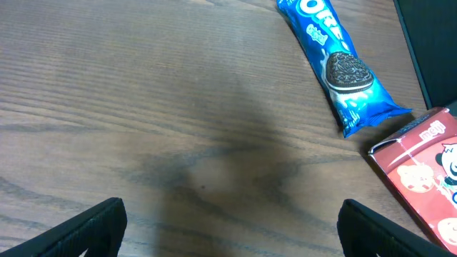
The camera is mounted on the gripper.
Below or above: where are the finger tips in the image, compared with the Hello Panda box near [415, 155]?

In the image, the finger tips are below the Hello Panda box near [415, 155].

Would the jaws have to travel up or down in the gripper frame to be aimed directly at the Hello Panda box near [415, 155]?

You'd move down.

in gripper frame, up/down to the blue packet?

Roughly 0.3 inches up.

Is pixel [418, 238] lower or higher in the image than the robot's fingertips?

Pixel [418, 238] is lower in the image.

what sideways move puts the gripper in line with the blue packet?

About 4.5 inches right.

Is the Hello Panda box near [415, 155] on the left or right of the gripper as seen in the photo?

Going by the photo, right.

